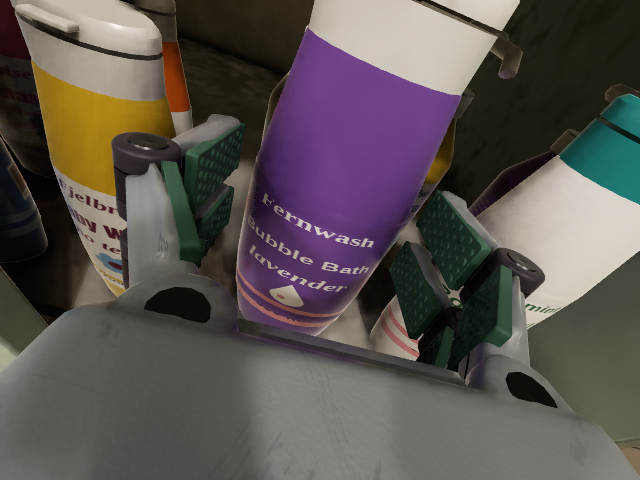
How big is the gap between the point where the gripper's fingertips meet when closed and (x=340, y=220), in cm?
1.5

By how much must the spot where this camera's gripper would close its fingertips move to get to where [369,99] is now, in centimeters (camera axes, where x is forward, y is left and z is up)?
(-4.2, -1.2, 3.2)

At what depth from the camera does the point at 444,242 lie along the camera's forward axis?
0.371 ft

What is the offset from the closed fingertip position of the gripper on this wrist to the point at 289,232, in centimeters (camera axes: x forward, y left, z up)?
(-0.3, 1.7, -0.7)

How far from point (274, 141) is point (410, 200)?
2.30 inches

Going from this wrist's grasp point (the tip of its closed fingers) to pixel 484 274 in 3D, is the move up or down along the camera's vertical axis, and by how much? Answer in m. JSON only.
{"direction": "down", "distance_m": 0.022}

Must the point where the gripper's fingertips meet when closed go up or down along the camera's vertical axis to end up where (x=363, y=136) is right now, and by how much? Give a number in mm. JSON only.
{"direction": "up", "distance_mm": 23}

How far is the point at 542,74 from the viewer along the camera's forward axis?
334 millimetres

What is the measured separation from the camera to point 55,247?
0.196 meters

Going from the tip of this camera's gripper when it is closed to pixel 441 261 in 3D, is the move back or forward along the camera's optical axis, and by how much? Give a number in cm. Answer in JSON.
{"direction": "back", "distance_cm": 1.8}

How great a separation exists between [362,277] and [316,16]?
108 millimetres

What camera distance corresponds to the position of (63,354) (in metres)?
0.028

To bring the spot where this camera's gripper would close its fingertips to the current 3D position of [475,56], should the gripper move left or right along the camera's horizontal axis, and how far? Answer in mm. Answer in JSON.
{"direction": "right", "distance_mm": 41}

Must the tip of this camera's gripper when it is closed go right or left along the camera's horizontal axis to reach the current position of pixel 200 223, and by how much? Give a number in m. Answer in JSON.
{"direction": "left", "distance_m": 0.047}

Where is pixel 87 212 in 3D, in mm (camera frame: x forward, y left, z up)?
(126, 103, 12)

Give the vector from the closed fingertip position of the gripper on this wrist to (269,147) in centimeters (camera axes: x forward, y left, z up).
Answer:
(-1.6, 2.3, 2.6)

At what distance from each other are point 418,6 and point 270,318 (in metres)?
0.163

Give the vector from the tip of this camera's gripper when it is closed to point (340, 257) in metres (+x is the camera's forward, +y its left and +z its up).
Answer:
(0.001, -0.006, -0.019)

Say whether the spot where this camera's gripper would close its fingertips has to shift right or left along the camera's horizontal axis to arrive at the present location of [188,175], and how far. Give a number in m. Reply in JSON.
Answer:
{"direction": "left", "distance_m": 0.041}

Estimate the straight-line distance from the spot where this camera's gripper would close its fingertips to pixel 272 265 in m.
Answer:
0.039
